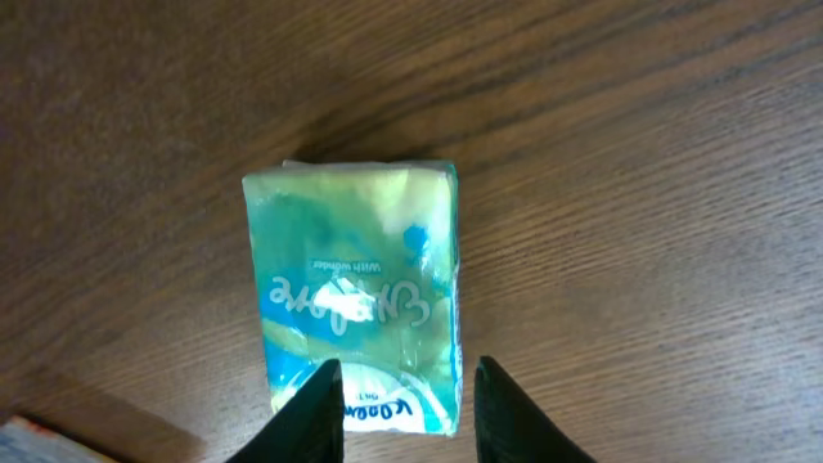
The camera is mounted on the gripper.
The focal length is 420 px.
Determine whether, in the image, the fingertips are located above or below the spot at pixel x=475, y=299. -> below
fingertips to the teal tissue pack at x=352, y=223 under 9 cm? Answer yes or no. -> yes
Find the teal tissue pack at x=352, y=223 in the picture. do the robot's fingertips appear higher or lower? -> lower
